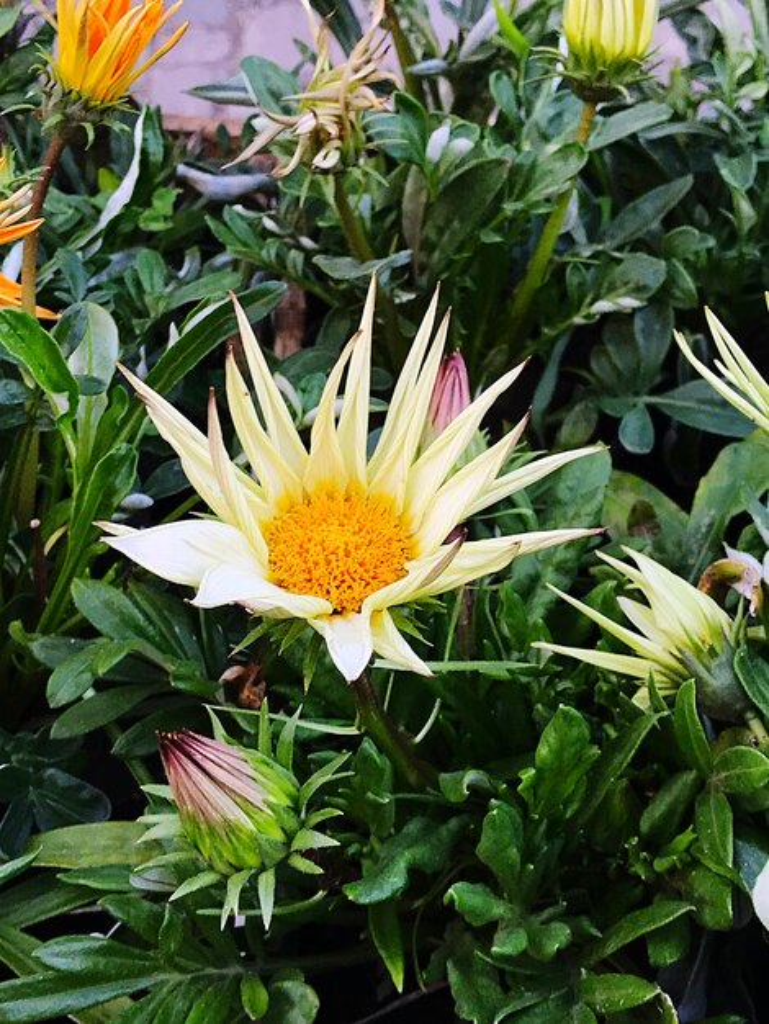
* **the yellow flower @ <337, 503> measured width:** 8 cm.
* **sensor-to-pale yellow petal @ <359, 396> distance:** 29 cm.
* **the flower disc floret @ <337, 548> breadth:** 2 cm.
* **measured distance the yellow flower @ <337, 503> to the pale yellow petal @ <359, 396>:** 2 cm.
* **farther target (the flower stem @ <544, 246>, the unopened flower bud @ <231, 802>):** The flower stem.
